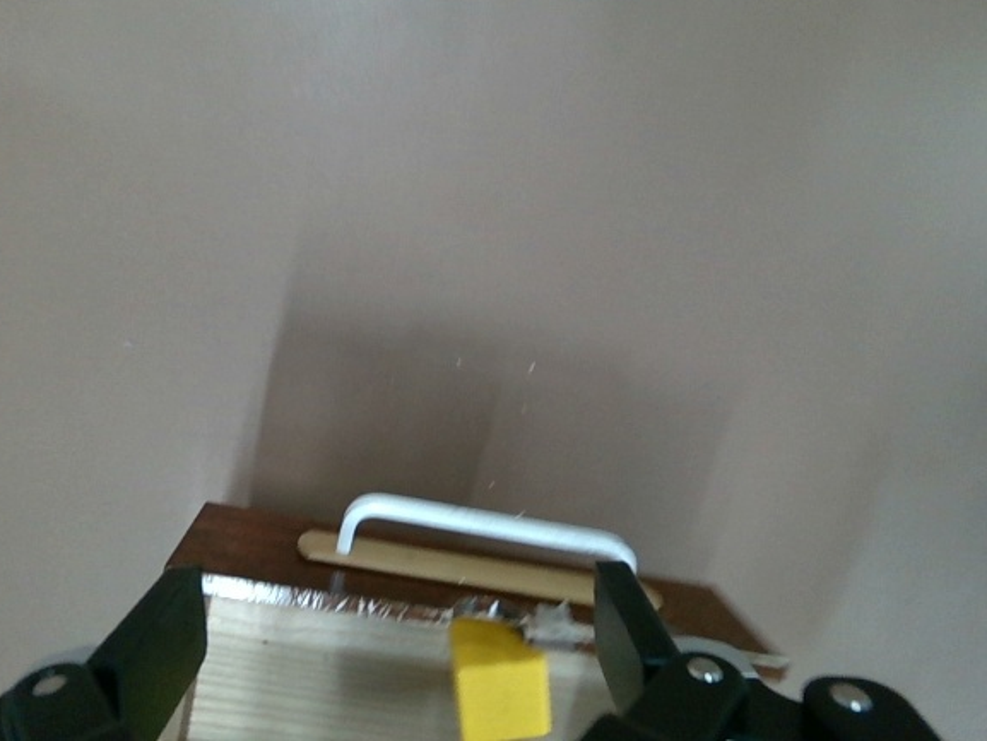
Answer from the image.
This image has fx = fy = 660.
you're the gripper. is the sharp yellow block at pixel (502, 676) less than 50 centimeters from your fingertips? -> Yes
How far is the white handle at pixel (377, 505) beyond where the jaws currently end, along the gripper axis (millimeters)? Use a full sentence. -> The fingertips would draw even with the white handle at pixel (377, 505) after a forward move of 183 millimeters.
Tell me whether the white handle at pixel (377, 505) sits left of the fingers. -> Yes
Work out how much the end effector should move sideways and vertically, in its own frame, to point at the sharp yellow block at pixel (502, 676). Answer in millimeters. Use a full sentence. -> The in-plane displacement from the gripper axis to the sharp yellow block at pixel (502, 676) amounts to 43 millimeters to the right and 143 millimeters down.
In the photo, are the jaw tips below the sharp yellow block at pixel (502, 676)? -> No.
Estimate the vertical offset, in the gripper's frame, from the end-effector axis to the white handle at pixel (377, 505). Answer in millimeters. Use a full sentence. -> The TCP, moving up or down in the tool frame to center on the white handle at pixel (377, 505), needs to go 54 millimeters down.
